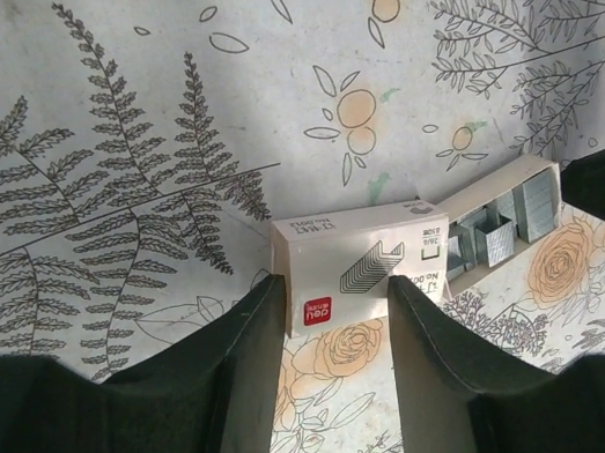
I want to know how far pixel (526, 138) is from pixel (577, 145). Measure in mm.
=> 30
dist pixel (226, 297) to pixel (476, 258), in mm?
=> 87
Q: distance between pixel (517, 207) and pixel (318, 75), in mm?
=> 88
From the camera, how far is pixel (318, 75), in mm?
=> 137
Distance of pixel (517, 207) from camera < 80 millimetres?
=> no
